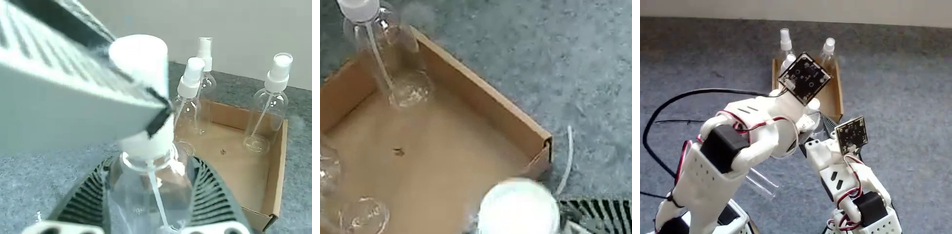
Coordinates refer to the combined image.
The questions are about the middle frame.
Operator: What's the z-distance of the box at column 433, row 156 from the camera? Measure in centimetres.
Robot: Approx. 36 centimetres
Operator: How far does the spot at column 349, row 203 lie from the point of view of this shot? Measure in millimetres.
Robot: Approx. 352 millimetres
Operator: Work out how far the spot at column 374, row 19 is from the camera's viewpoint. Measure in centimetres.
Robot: Approx. 33 centimetres
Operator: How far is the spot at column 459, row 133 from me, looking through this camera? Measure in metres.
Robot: Approx. 0.37 metres
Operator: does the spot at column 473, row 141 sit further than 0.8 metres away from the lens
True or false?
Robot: False
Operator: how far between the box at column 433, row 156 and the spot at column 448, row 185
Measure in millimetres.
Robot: Approx. 26 millimetres
